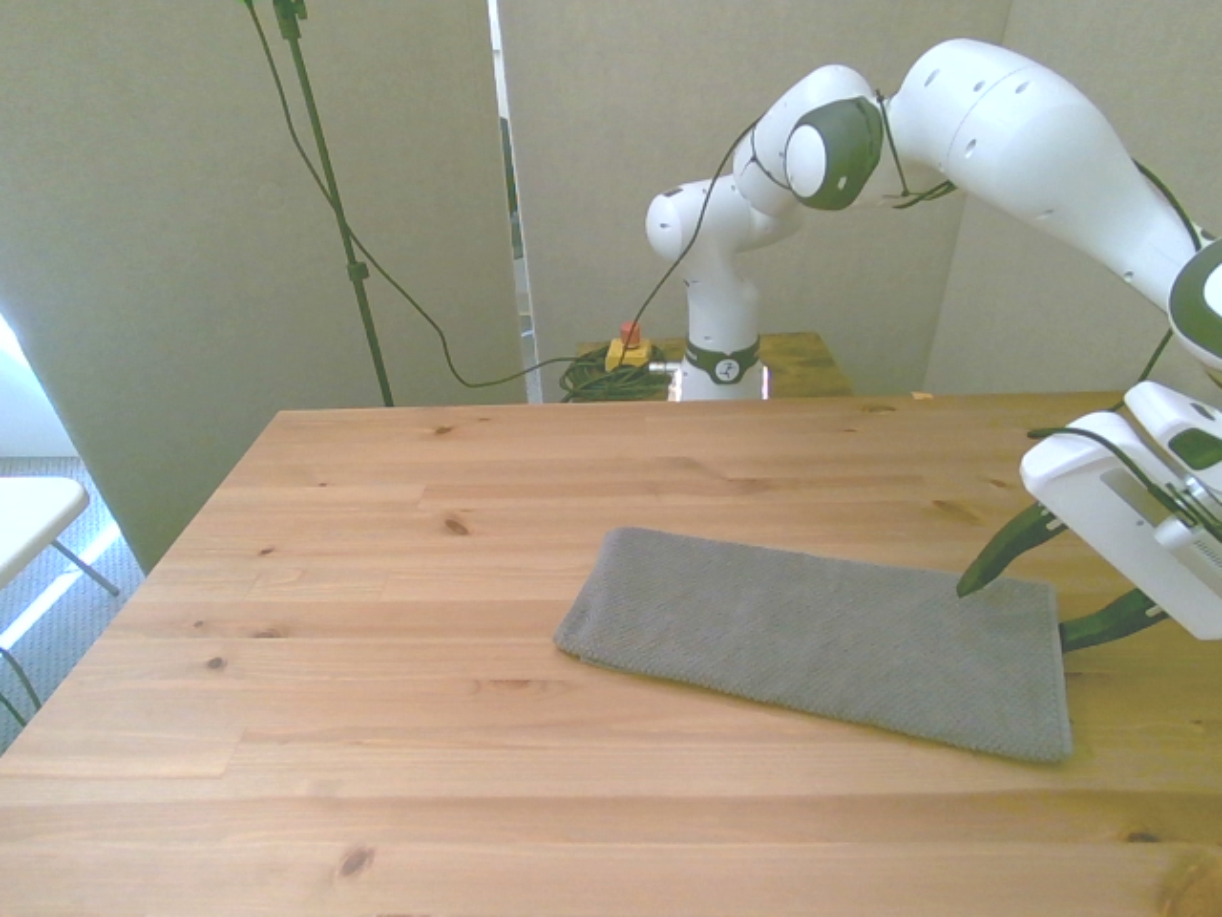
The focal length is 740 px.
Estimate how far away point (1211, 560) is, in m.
0.518
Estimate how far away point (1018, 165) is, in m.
0.608
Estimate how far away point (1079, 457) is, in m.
0.503
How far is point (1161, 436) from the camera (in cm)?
47.4
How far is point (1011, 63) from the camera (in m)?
0.619
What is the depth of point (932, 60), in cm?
66.9
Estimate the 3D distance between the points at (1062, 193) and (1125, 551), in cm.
29.8
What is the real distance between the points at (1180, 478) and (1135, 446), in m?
0.036
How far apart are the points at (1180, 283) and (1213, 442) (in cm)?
12.1
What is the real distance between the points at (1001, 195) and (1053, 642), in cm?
37.5
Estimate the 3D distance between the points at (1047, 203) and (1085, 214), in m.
0.037
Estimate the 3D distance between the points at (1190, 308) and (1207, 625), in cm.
23.0
